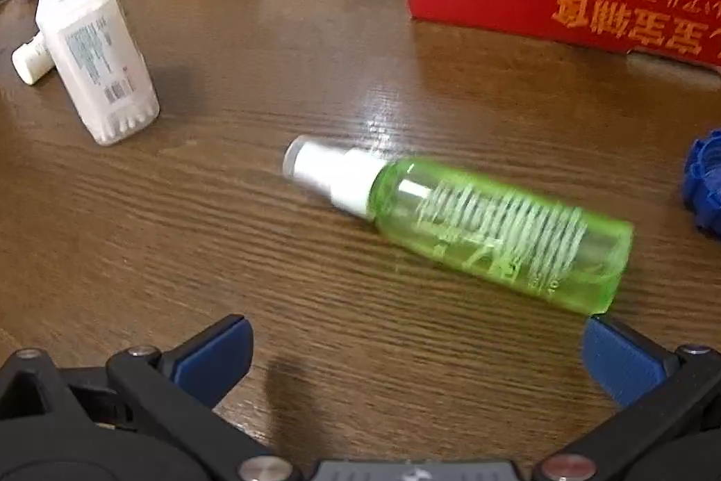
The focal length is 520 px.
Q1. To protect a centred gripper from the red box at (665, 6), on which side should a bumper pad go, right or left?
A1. Right.

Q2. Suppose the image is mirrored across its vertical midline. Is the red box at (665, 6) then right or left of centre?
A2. Left.

